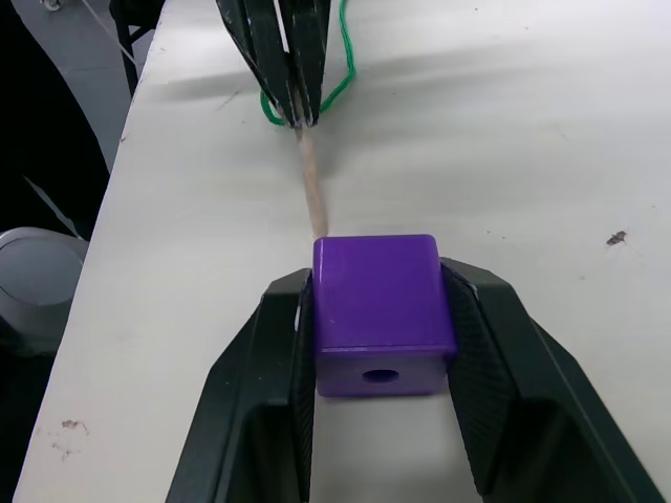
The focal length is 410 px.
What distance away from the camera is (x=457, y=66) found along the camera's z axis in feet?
0.551

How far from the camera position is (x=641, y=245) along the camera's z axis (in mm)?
115

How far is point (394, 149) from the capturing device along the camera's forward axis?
14.2cm

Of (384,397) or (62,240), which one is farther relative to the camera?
(62,240)

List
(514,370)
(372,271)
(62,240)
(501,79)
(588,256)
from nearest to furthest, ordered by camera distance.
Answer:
(514,370)
(372,271)
(588,256)
(501,79)
(62,240)

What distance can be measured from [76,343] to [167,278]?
2.8cm

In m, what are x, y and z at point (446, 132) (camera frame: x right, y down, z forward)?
(0.038, -0.040, 0.145)

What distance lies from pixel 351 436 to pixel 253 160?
0.095 m

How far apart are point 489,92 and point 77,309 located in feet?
0.515

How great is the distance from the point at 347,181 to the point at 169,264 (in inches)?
2.38

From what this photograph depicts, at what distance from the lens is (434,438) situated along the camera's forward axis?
91 millimetres

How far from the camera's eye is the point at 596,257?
0.373 ft

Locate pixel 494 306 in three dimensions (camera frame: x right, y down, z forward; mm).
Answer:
(27, 10, 71)

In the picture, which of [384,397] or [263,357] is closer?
[263,357]

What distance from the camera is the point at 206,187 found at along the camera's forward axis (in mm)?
139

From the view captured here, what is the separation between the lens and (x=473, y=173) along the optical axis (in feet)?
0.439

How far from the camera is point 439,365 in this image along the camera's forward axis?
0.267 ft

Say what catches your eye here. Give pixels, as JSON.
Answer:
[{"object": "lace", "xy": [351, 70]}]
